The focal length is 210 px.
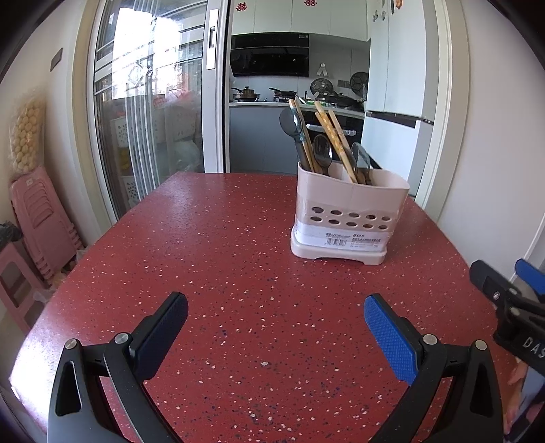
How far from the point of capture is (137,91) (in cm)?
50.5

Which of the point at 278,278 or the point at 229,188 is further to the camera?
the point at 229,188

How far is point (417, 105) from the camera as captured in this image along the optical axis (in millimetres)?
484

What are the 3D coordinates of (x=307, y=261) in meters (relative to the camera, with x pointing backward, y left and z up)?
(-0.309, -0.048, -0.042)

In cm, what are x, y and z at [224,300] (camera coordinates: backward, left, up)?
(-24.3, 6.2, -8.2)

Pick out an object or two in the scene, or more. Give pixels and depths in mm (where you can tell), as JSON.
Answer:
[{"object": "red speckled table", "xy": [221, 256], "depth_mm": 309}, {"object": "pale pink utensil holder", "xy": [351, 208], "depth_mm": 255}, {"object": "glass sliding door", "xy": [153, 102]}]

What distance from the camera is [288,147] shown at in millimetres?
1903

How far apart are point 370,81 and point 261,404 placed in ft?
5.20

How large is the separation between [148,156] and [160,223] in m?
0.47

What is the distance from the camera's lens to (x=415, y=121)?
0.52 m

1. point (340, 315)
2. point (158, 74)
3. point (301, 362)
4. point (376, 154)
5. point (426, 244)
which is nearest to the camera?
point (301, 362)

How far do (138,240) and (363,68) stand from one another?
260.3 centimetres

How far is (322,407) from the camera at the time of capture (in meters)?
0.14

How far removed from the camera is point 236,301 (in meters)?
0.24

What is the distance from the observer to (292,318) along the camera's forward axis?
0.23 m

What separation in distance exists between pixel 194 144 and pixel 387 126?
0.85 m

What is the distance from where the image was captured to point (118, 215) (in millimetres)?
880

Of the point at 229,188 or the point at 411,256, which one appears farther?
the point at 229,188
